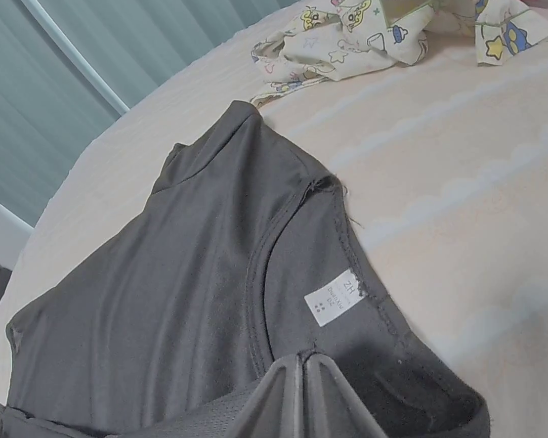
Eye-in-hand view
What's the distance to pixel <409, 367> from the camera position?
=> 10.0 centimeters
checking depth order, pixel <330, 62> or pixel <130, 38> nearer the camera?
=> pixel <330, 62>
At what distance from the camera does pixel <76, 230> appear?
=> 47.8 centimeters
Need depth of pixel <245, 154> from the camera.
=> 24.4 centimeters
